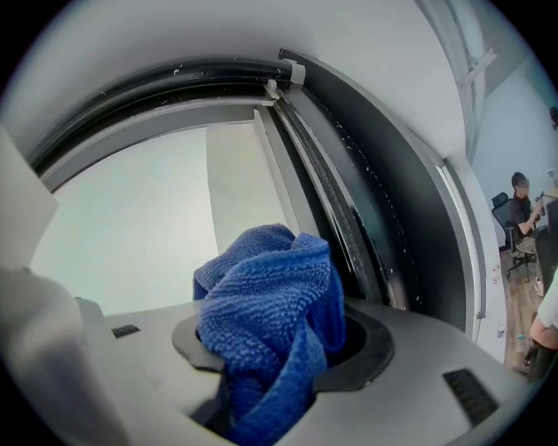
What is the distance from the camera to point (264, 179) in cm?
16.3

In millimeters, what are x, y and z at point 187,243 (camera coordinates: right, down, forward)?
(-93, 21, 121)

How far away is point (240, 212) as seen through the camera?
14.4 cm

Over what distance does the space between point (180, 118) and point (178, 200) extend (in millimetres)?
129

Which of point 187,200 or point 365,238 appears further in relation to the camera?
point 187,200

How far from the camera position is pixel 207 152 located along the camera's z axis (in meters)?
0.158

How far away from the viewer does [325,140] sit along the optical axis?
0.301 ft

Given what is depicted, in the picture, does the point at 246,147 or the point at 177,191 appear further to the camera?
the point at 246,147

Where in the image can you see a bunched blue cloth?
(265, 300)

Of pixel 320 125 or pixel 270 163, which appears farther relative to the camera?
pixel 270 163

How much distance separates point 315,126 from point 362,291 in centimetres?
12.7

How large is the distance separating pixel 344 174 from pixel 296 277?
0.073m

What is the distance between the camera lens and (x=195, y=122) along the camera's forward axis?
0.512 ft

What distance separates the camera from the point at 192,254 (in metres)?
0.119

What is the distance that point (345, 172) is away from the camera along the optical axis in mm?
83

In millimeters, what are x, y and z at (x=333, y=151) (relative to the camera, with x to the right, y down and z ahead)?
(40, -53, 89)

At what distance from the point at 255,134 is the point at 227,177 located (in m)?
0.092

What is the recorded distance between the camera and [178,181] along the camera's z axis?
0.138 meters
